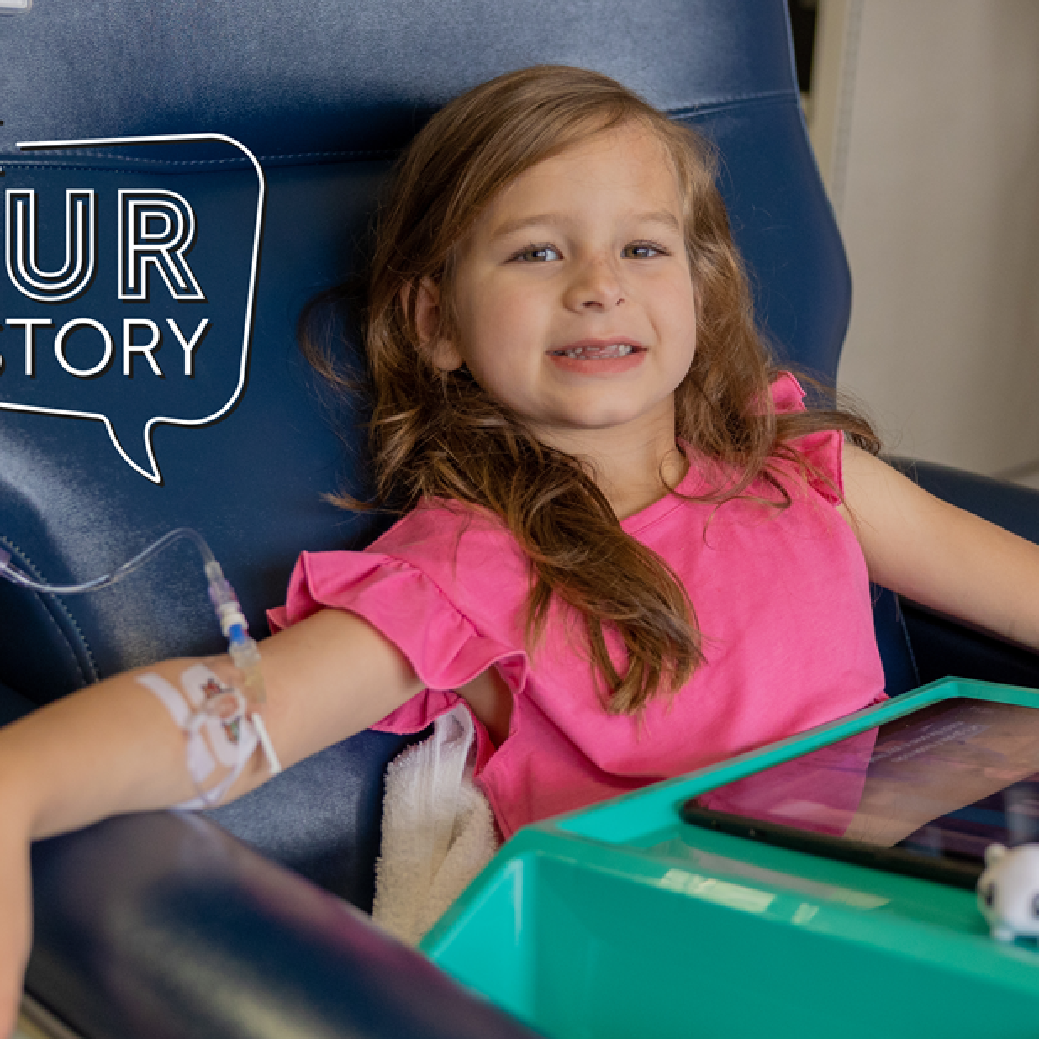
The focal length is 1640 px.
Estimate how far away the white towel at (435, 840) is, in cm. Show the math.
Edges: (443, 713), (416, 946)
True size ~ 12.5 cm
Size in the image = sqrt((443 - 416)**2 + (946 - 713)**2) = 235 px
Depth = focal length * true size / size in the image = 1640 * 12.5 / 235 = 87.2 cm
